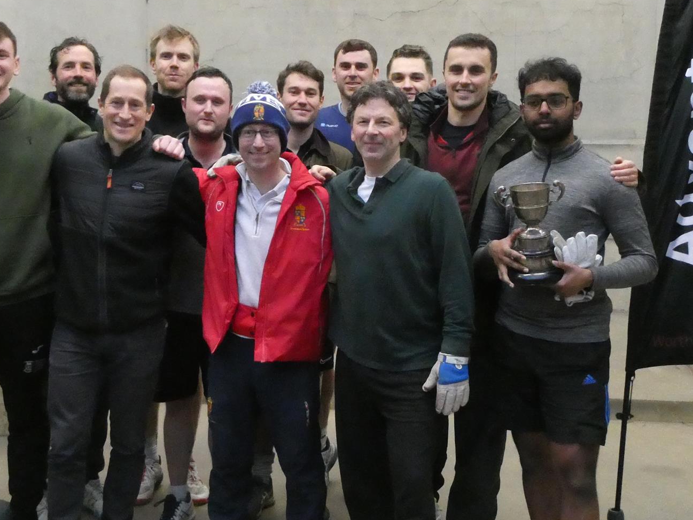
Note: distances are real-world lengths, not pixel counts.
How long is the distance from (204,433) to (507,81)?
4.55 m

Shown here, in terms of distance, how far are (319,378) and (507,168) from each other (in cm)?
100

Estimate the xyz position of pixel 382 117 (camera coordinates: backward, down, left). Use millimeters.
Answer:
(-2757, -455, -112)

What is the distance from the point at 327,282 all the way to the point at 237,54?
5674 millimetres

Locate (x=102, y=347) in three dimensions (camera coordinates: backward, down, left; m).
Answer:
(-3.09, 0.31, 0.88)

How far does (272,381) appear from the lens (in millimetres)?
3087

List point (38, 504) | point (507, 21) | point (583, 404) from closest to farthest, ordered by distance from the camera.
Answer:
point (583, 404) < point (38, 504) < point (507, 21)

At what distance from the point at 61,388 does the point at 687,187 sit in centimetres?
236

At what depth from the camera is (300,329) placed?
300cm

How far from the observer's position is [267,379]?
308cm

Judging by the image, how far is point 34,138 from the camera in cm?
308

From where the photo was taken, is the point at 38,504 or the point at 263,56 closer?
the point at 38,504

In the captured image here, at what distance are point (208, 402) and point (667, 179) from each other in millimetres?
1850

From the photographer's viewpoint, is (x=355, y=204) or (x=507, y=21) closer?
(x=355, y=204)

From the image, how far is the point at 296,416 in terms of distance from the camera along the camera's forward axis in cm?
308

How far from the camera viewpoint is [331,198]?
2.99 meters

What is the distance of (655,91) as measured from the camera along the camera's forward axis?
3.20 m

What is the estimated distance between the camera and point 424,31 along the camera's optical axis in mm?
8106

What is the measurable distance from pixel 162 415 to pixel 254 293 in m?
2.12

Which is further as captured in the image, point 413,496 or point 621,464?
point 621,464

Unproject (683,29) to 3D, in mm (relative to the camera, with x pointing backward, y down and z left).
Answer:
(-3137, -824, -1201)

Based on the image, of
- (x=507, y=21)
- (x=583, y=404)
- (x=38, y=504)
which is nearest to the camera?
(x=583, y=404)

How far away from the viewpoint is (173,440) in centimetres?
362
